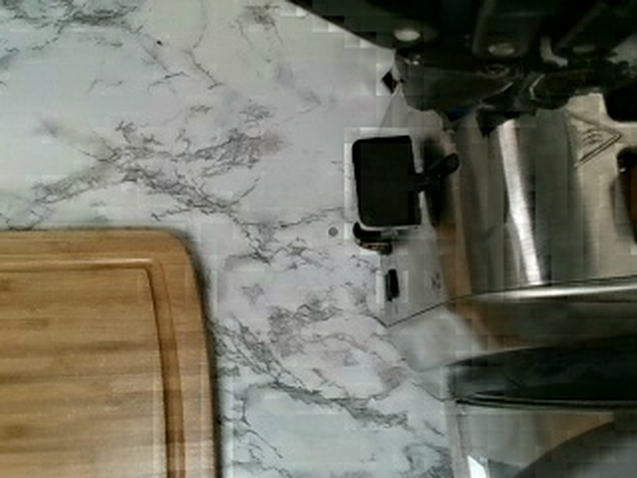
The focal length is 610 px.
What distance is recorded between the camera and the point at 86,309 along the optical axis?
367 millimetres

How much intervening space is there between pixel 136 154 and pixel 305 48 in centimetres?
13.6

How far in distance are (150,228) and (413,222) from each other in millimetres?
209

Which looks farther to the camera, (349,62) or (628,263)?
(349,62)

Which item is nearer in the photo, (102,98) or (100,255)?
(100,255)

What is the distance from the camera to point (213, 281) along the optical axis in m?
0.393

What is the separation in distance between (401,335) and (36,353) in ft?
0.674

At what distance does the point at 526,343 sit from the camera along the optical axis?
9.28 inches

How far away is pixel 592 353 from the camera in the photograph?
0.395 metres

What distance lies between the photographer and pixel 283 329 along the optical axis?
1.276 feet

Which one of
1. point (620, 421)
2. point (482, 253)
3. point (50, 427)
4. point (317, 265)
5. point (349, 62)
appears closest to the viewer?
point (620, 421)

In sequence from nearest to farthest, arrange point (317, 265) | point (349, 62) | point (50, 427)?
1. point (50, 427)
2. point (317, 265)
3. point (349, 62)

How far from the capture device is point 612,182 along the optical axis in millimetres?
217

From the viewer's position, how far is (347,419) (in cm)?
37.9

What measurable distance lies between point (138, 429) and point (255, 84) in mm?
230

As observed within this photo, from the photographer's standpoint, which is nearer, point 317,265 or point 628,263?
point 628,263

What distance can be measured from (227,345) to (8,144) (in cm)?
18.9

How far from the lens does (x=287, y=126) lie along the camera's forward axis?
1.370 ft

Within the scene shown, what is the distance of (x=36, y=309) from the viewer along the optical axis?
0.366 meters

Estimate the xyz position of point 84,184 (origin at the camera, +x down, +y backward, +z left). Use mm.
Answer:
(-35, -402, 148)

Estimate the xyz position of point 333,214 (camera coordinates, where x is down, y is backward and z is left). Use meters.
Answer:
(-0.017, -0.406, -0.010)

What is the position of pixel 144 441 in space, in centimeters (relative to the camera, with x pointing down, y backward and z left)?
(11.3, -35.4, 9.7)

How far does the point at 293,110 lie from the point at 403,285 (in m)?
0.162
